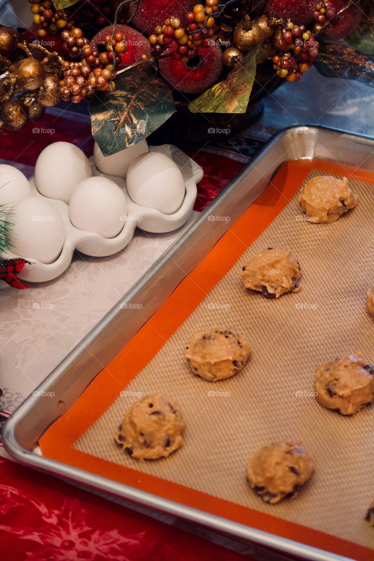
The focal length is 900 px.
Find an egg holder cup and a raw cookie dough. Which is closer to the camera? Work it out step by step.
Egg holder cup: pixel (130, 221), depth ≈ 70.8 cm
Raw cookie dough: pixel (151, 428), depth ≈ 58.2 cm
Compare the depths: 58.2 < 70.8
Closer to the camera: raw cookie dough
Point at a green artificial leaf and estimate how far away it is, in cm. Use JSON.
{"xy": [130, 108], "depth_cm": 67.8}
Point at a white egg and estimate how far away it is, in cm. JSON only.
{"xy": [36, 230], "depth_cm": 66.6}
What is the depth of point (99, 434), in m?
0.595
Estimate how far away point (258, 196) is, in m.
0.739
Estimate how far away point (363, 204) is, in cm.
72.4
